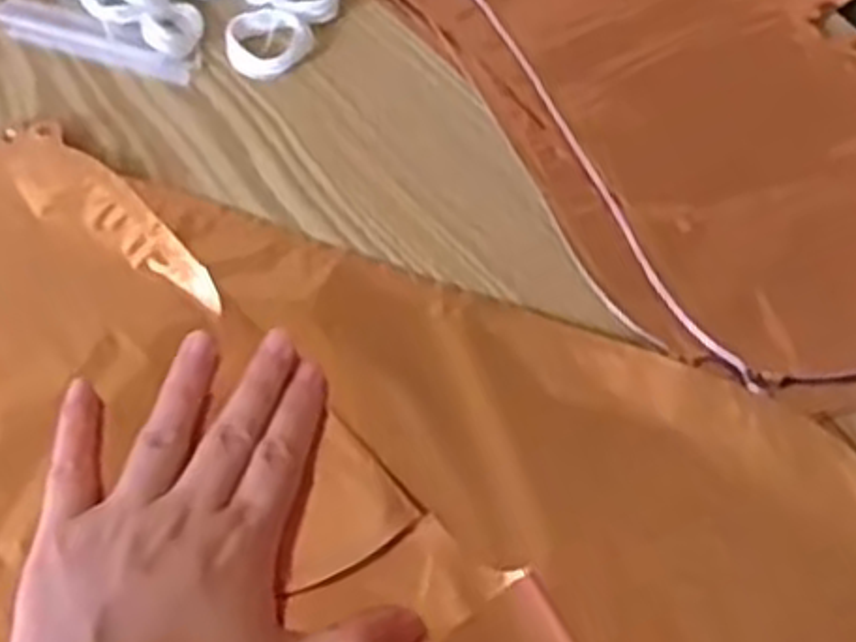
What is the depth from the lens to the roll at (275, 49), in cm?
50.2
